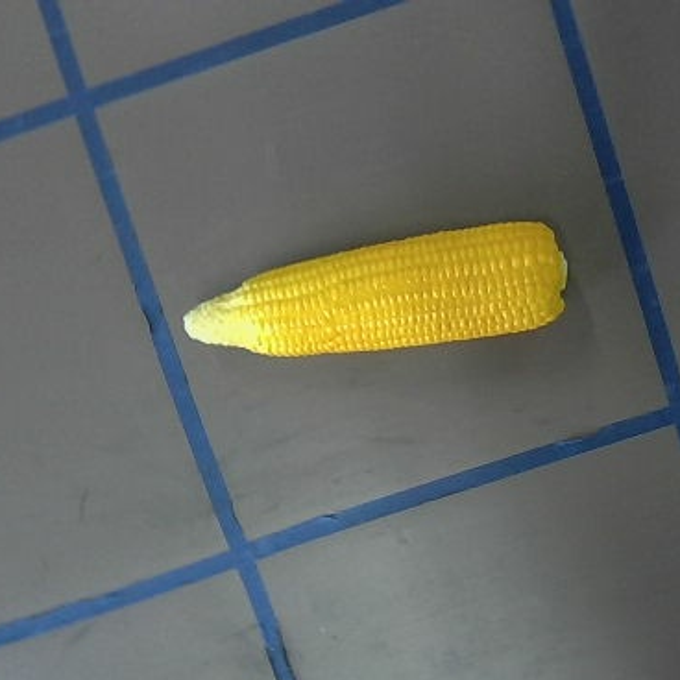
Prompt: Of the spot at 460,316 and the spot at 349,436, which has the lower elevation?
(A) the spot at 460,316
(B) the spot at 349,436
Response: (B)

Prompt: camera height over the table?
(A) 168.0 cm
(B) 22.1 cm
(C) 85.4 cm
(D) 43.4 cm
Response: (D)

